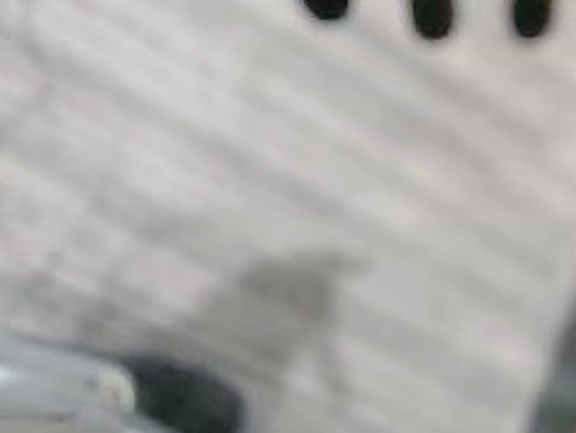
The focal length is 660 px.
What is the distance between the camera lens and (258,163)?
0.61 meters

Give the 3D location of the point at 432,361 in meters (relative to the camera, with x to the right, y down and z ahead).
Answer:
(0.133, 0.134, 0.612)

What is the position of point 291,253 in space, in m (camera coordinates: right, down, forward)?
(0.005, 0.032, 0.602)

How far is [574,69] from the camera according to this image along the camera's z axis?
27.84 inches

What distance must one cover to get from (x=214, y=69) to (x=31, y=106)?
0.14m

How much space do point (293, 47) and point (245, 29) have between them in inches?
1.80

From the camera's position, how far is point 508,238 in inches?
25.57

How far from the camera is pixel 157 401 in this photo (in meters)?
0.56

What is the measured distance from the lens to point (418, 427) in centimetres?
60.0

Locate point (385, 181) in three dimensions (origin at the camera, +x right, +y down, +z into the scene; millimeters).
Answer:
(93, -34, 630)

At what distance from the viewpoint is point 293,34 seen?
638mm

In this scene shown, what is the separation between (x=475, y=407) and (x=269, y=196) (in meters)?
0.27

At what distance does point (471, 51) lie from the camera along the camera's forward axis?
0.68 m

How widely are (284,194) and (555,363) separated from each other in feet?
1.04

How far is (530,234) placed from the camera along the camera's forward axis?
0.66 meters

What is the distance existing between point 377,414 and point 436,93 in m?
0.31

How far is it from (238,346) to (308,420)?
86 millimetres

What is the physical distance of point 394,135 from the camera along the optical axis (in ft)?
2.10
